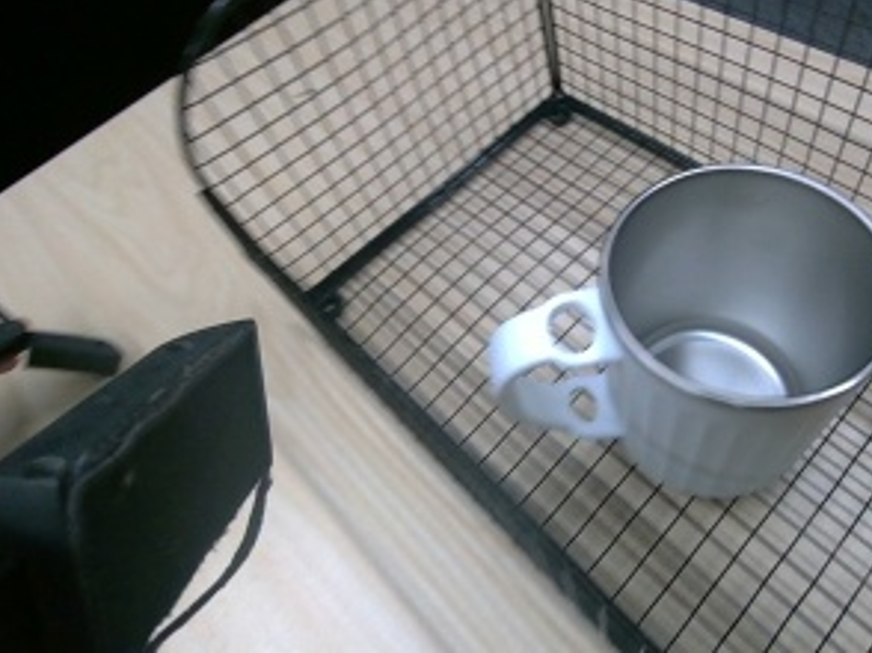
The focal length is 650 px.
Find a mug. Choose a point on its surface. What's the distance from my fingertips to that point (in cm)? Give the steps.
Where the fingertips would meet: pixel (571, 333), depth: about 11.2 cm
Mug: pixel (742, 310), depth: about 27.4 cm
Ahead = object depth - fingertip depth = 27.4 - 11.2 = 16.2 cm
Right of the fingertips: about 8.6 cm
Down from the fingertips: about -0.1 cm
Straight-line distance = sqrt(ahead^2 + right^2 + down^2) = sqrt(16.2^2 + 8.6^2 + (-0.1)^2) = 18.3 cm
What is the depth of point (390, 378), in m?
0.312
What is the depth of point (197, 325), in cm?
35.3
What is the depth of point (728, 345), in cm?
28.3
